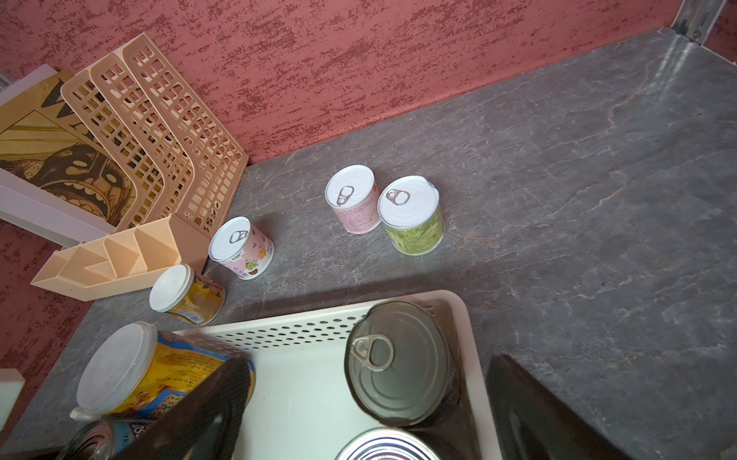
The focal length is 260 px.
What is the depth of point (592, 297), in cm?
24.7
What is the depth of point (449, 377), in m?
0.163
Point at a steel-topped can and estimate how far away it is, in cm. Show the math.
Location: (410, 214)
Opposite edges: (398, 179), (429, 251)
Size in the image = √((429 - 398)² + (251 - 179)²) = 78 px
Physical size ≈ 9.6 cm
Depth = focal length × physical size / size in the image = 260 × 9.6 / 78 = 32.0 cm
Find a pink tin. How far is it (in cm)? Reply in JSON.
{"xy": [351, 192], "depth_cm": 36.0}
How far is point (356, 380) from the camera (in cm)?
18.0
